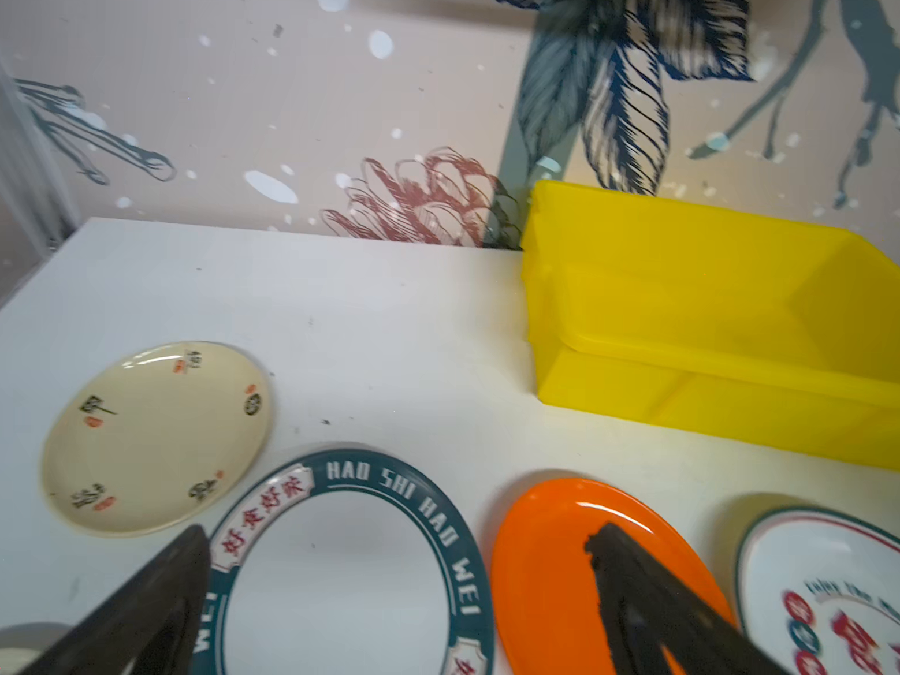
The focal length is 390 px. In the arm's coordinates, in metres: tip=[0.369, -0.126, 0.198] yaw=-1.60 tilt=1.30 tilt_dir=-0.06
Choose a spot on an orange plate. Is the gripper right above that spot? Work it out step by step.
Orange plate: pixel (545, 586)
Spot straight below the gripper: (360, 671)
Error right in the picture ≈ 0.119 m
Error up in the picture ≈ 0.041 m
Picture right, in the arm's axes = (cos(yaw), sin(yaw)) = (cos(-1.60), sin(-1.60)) = (-0.029, -1.000)
Picture up, in the arm's axes = (-sin(yaw), cos(yaw)) = (1.000, -0.029)
Move = error right × picture right + error up × picture up = 0.119 × (-0.029, -1.000) + 0.041 × (1.000, -0.029) = (0.038, -0.120) m
Goal = tip + move = (0.369, -0.126) + (0.038, -0.120) = (0.407, -0.246) m
Distance to move = √(0.038² + (-0.120)²) = 0.126 m
Lined up (within 0.02 m)? 0.126 ≥ 0.02, so no
